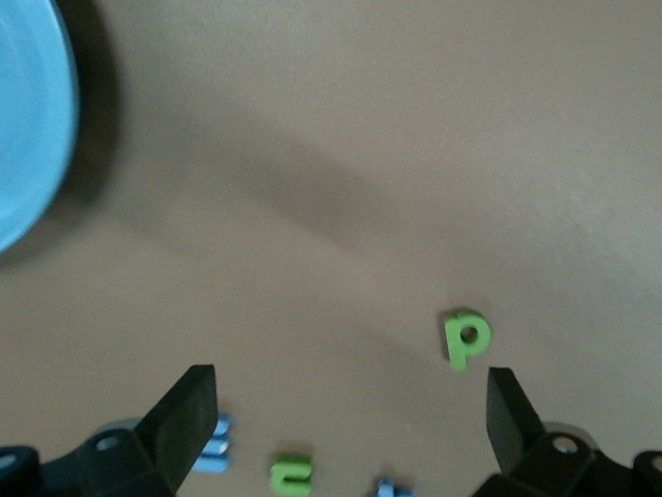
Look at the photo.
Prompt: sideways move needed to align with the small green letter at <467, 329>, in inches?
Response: Centering the tool tip on the small green letter at <467, 329> calls for a sideways translation of 2.3 in right.

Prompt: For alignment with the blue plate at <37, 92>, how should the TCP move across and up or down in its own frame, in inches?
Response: To line the gripper up with the blue plate at <37, 92> in its own frame, it should move 6.3 in left and 4.7 in up.

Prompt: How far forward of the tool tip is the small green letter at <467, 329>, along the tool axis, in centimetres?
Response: Depth-wise, along the approach, the small green letter at <467, 329> lies in front of the fingers by 9.7 cm.

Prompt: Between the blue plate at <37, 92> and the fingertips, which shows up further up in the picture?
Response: The blue plate at <37, 92> is further up in the picture.

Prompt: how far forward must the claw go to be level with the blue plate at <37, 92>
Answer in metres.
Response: Along the tool axis, the blue plate at <37, 92> sits beyond the tool tip by 0.071 m.

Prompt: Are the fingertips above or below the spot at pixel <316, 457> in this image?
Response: The fingertips appear above the spot at pixel <316, 457> in the image.

